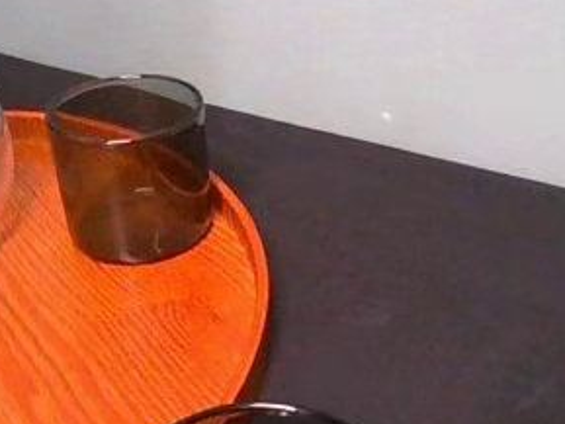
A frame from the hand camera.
> Pixel column 479, row 143 nearer to the lens than pixel column 73, row 190?
[A] Yes [B] No
[B] No
> Camera-to-pixel column 77, row 350 range?
[A] 27.9cm [B] 14.1cm
[A] 27.9cm
> How far away does pixel column 405, row 249 sit from the point where this was shot?
[A] 33.9cm [B] 71.9cm
[A] 33.9cm
> Could you tell me how far apart pixel column 479, row 143 and pixel column 354, row 206 really are?
[A] 8.4cm [B] 17.4cm
[A] 8.4cm
> is pixel column 354, row 206 closer than 16cm to the camera
[A] Yes [B] No
[B] No
> Along the viewing direction, how far away is pixel column 450, row 249?
[A] 33.8cm [B] 65.3cm
[A] 33.8cm
> What's the depth to pixel column 147, row 350?
[A] 27.8cm [B] 57.8cm
[A] 27.8cm
> Could you tell me how far apart pixel column 73, row 190 and pixel column 450, row 249 really are?
[A] 35.2cm [B] 16.2cm [C] 76.4cm
[B] 16.2cm
